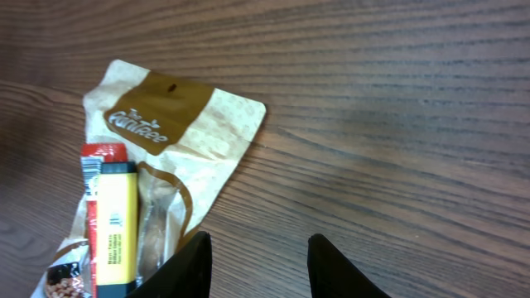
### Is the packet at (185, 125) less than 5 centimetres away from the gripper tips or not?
No.

